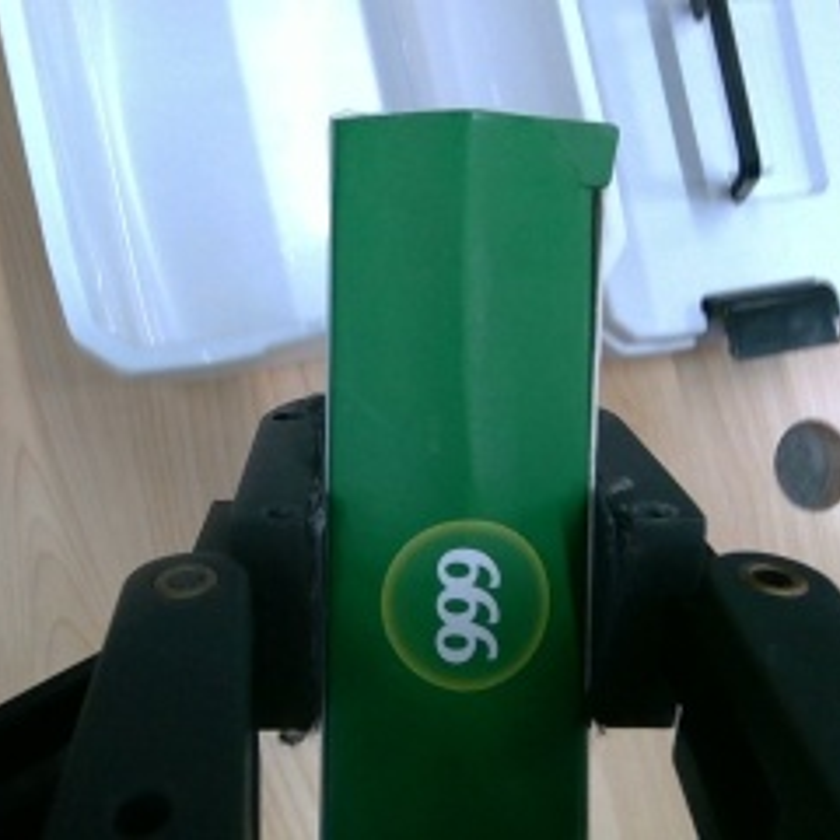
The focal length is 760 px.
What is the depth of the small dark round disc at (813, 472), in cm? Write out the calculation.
Actual size: about 4.7 cm
Opposite edges: (813, 421), (813, 509)
Apparent size = 509 - 421 = 88 px
Distance = focal length * actual size / apparent size = 760 * 4.7 / 88 = 40.6 cm
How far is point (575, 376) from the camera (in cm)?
8.1
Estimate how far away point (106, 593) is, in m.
0.329
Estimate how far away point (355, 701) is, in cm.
8.2
